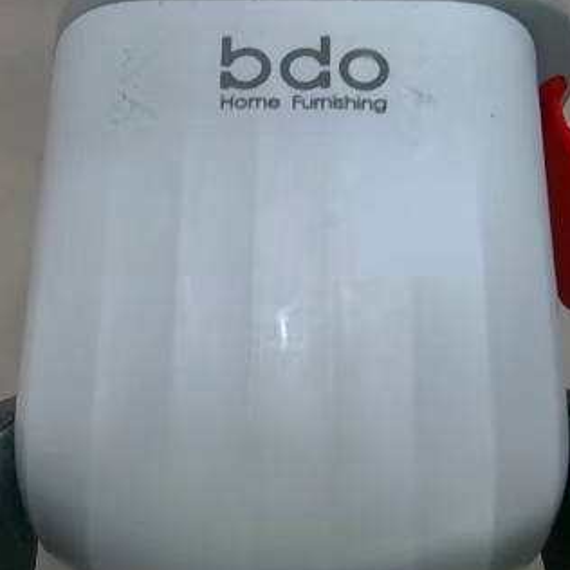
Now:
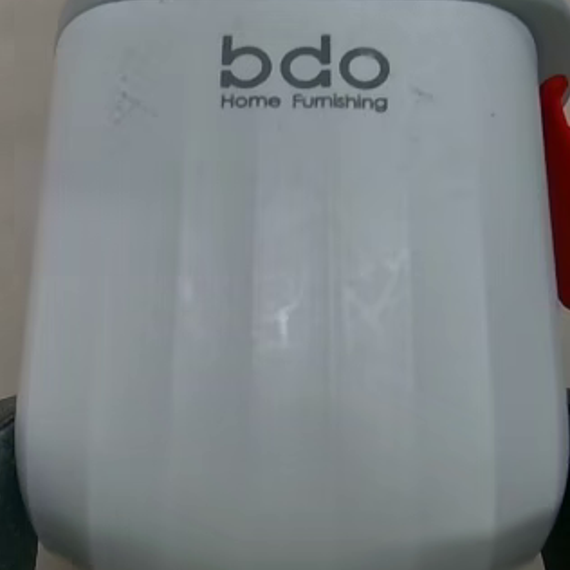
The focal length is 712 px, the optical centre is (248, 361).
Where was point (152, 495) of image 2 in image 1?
moved
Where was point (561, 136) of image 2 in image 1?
on the gripper
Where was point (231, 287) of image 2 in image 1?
moved
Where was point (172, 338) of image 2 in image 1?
moved
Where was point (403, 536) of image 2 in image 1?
moved
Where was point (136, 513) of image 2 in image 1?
moved
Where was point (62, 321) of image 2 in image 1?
moved
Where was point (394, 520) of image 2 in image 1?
moved
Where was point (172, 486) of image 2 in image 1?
moved
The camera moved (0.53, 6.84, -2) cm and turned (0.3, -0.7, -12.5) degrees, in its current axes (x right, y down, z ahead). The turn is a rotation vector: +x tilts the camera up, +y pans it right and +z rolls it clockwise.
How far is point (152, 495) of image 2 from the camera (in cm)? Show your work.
Same point in image 1: it moved, so can't triangulate
Depth ≈ 6.9 cm
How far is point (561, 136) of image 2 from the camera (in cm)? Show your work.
Same point in image 1: it moves with the camera, so can't triangulate
Depth ≈ 9.2 cm
